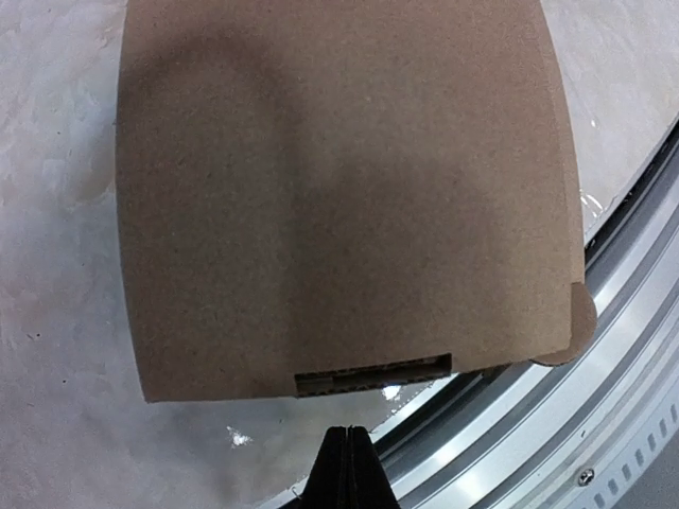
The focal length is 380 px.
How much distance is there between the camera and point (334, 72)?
0.203 feet

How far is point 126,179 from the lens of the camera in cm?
6.2

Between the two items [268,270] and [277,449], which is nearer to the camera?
[268,270]

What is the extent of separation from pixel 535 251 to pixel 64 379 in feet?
0.515

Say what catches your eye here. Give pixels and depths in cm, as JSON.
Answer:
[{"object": "rail", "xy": [594, 425], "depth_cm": 13.2}, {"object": "box", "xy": [340, 191], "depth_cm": 6.3}]

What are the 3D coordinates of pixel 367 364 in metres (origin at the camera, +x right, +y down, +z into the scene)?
(0.005, 0.019, 0.064)

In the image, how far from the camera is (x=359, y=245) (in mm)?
64

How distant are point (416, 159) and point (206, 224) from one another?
3.9 cm

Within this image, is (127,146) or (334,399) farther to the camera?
(334,399)

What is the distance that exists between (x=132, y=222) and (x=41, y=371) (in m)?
0.104

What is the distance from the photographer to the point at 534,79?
0.064m

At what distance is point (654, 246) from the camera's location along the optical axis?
134 mm

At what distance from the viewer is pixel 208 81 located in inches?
2.38

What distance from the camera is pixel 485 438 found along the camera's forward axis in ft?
0.416

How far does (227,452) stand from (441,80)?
0.427 feet

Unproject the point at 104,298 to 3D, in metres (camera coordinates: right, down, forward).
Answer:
(-0.081, 0.015, 0.111)

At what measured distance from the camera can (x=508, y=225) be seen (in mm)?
66
